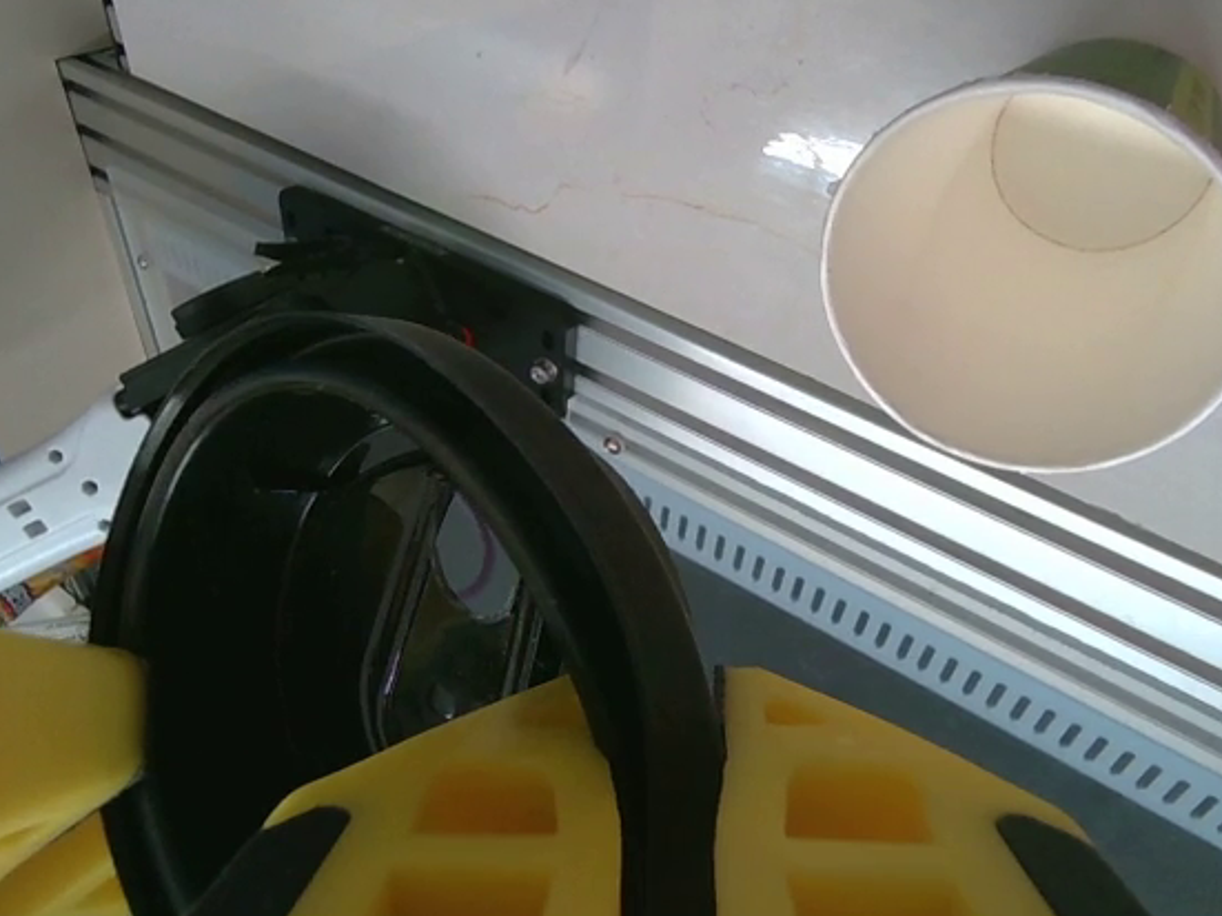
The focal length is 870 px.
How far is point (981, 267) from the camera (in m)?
0.26
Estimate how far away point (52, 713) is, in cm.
10.4
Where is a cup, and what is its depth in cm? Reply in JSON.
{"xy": [1047, 260], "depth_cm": 27.9}
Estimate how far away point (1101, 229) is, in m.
0.27
